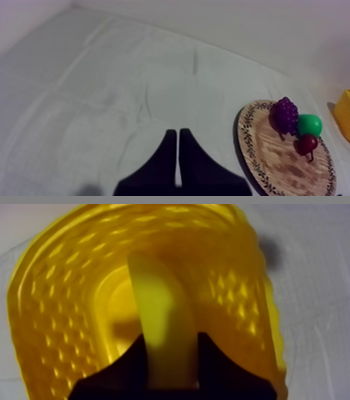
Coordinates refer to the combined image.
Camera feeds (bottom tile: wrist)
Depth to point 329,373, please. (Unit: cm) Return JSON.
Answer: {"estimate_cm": 20.0}
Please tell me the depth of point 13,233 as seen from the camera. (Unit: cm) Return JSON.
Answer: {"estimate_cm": 20.8}
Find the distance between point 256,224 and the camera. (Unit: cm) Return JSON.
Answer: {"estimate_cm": 21.5}
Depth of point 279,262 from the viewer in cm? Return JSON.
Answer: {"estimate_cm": 21.1}
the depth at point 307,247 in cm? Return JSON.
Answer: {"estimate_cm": 21.0}
